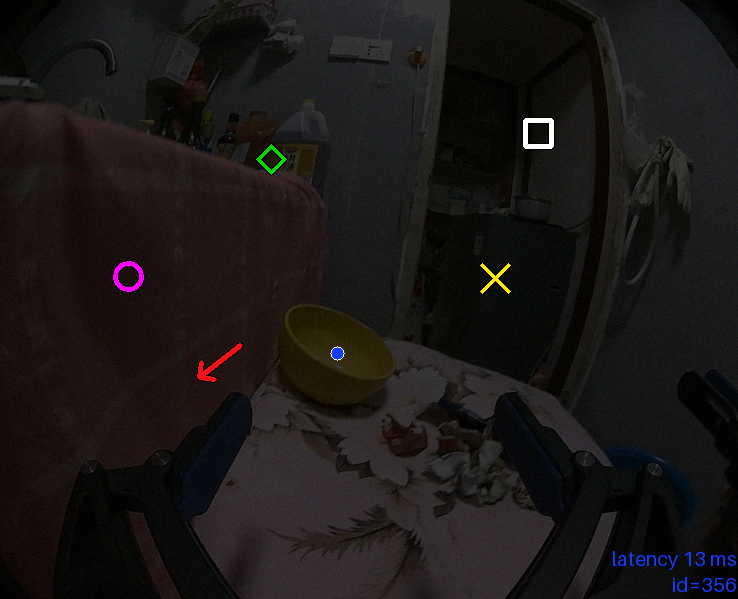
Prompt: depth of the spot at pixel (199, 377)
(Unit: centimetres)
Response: approx. 18.8 cm

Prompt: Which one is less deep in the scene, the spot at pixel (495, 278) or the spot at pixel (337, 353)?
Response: the spot at pixel (337, 353)

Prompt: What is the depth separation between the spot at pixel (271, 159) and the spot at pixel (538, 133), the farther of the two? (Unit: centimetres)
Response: approx. 93.6 cm

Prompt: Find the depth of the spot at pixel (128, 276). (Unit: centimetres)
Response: approx. 10.6 cm

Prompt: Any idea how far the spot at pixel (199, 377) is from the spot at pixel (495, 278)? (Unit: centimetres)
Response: approx. 116.9 cm

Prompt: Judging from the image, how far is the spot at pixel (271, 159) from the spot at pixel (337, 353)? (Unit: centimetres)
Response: approx. 45.4 cm

